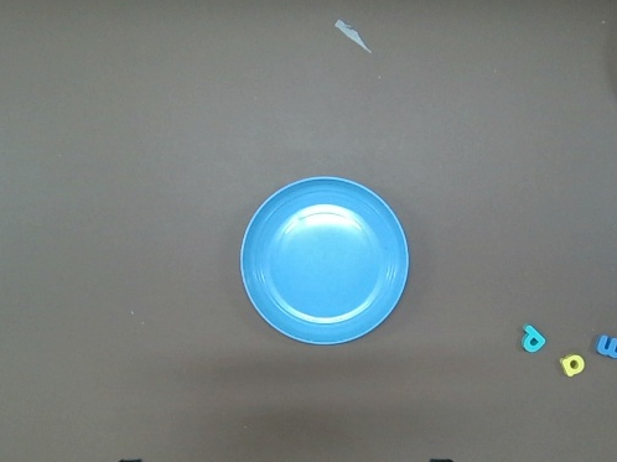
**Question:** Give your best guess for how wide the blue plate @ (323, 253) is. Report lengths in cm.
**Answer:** 19.5 cm

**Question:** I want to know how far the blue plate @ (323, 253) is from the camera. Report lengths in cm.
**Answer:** 58.1 cm

